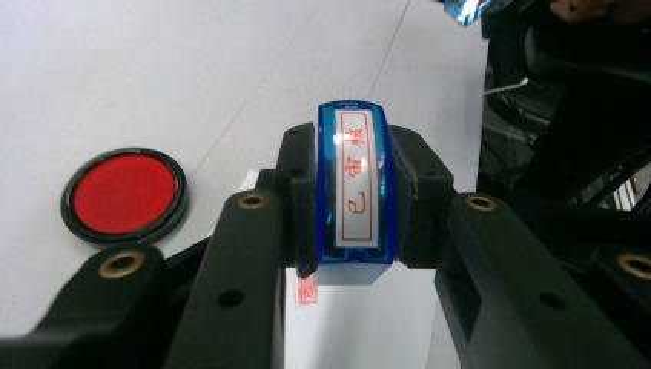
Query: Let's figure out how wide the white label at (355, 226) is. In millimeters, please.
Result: 12 millimeters
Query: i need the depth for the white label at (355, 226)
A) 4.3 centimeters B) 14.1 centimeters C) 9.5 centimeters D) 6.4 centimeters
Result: C
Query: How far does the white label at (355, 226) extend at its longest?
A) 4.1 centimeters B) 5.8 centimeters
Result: A
